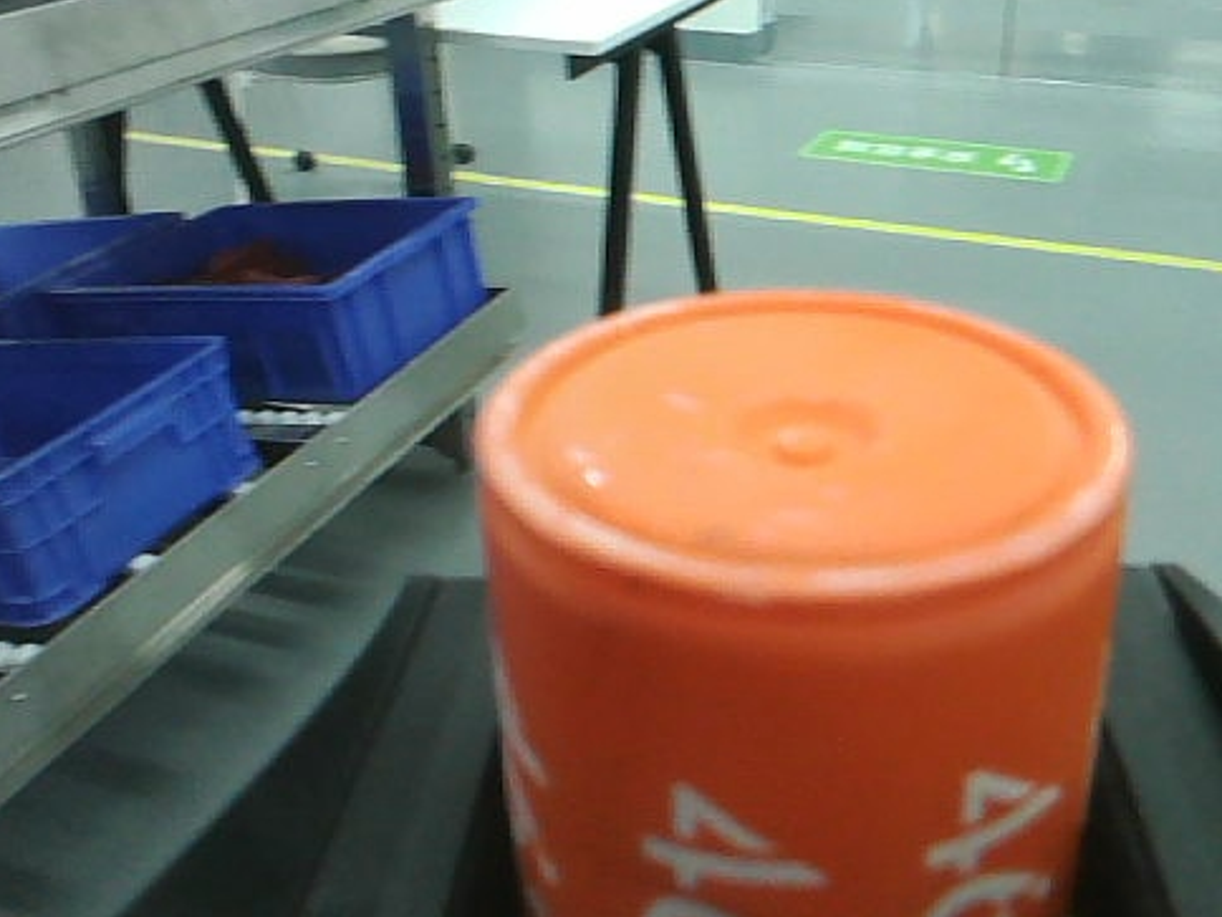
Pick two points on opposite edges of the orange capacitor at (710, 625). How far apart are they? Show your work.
True size: about 4.0 cm
Edges: (493, 625), (1112, 625)
Apparent size = 1112 - 493 = 619 px
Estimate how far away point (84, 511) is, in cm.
109.6
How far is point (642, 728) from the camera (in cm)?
7.2
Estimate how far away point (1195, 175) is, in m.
3.53
